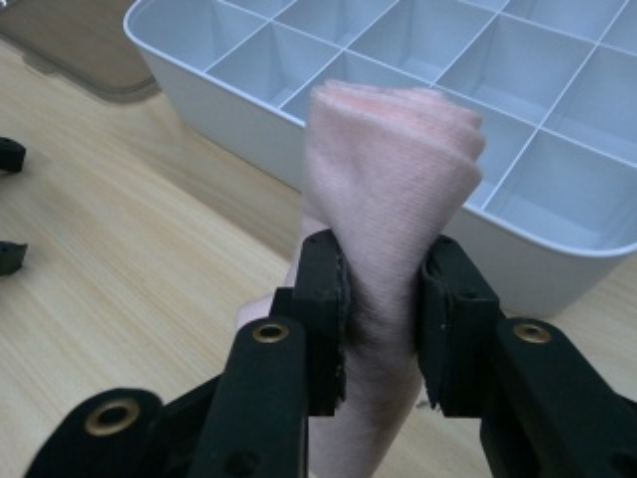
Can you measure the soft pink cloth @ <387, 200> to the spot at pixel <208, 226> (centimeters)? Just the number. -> 21
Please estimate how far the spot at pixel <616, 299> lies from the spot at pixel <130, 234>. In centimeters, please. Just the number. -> 29
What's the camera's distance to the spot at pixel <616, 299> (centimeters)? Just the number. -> 22
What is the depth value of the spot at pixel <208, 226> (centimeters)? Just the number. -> 28
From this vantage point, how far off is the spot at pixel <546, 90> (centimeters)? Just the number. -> 28
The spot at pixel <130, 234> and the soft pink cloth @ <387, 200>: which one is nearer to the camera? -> soft pink cloth @ <387, 200>
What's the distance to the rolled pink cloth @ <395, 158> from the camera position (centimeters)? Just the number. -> 8
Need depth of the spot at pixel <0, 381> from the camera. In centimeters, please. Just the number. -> 24
